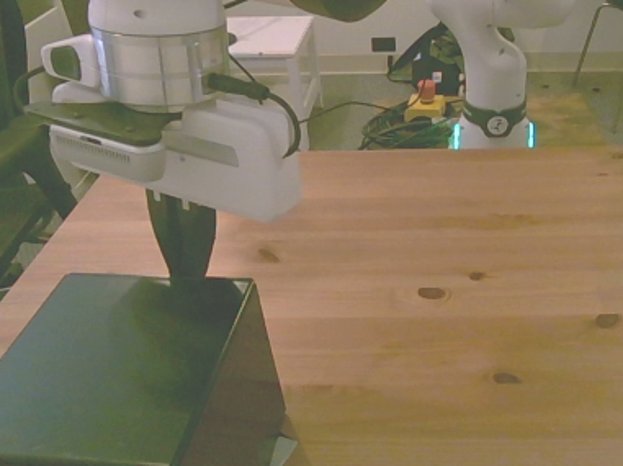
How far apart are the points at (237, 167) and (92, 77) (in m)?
0.11
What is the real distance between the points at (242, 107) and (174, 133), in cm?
5.8
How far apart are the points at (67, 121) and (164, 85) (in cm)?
12.3
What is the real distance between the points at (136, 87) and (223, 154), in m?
0.07
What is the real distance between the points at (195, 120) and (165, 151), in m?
0.04
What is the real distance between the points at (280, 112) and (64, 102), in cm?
17.7
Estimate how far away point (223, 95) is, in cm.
42.6
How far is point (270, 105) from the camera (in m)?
0.41
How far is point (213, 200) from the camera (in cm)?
44.7
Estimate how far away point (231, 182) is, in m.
0.43
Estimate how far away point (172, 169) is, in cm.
45.2
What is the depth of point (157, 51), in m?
0.39
